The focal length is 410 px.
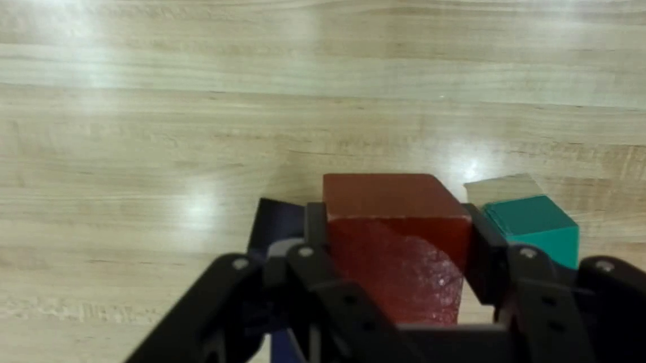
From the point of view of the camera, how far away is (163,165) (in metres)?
0.30

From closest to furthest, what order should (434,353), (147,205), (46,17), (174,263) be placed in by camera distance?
1. (434,353)
2. (46,17)
3. (147,205)
4. (174,263)

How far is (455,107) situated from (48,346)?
0.40m

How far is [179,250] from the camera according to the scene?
332 millimetres

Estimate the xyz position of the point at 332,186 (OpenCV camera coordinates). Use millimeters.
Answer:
(4, 2, 178)

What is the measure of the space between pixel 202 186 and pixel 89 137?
8.5 centimetres

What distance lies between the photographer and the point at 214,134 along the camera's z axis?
0.958 ft

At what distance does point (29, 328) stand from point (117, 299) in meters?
0.09

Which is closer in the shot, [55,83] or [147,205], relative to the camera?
[55,83]

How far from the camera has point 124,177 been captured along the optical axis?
30.6 centimetres

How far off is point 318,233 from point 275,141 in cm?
16.7

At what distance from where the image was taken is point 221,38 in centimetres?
26.6

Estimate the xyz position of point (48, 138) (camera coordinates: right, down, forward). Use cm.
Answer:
(-19.6, -3.1, 29.4)

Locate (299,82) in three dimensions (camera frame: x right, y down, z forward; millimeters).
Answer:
(-16, -66, 277)

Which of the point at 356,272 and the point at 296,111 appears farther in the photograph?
the point at 296,111

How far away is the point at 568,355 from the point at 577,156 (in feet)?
0.88

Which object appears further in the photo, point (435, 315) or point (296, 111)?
point (296, 111)

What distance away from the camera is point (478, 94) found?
282 millimetres

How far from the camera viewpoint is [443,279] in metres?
0.15

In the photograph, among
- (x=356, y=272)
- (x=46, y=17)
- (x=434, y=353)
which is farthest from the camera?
(x=46, y=17)

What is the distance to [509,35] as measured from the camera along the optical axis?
267 mm

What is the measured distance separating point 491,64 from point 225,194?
0.677ft

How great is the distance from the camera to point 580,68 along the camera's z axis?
275mm
